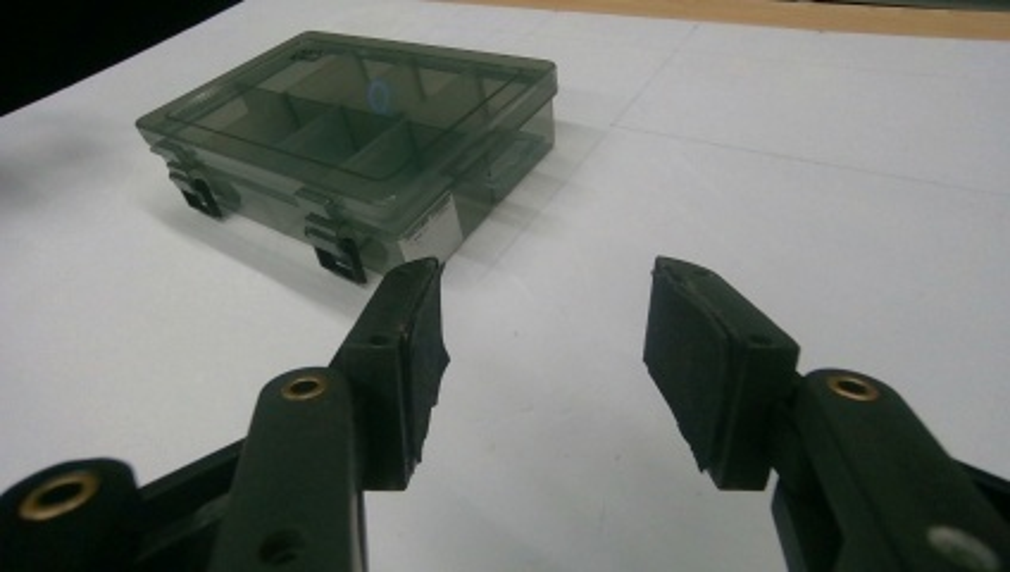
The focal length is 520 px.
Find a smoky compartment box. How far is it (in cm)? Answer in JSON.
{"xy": [387, 182], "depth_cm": 20.3}
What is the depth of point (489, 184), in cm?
24.8
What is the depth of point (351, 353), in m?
0.07
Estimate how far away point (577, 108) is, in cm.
31.9
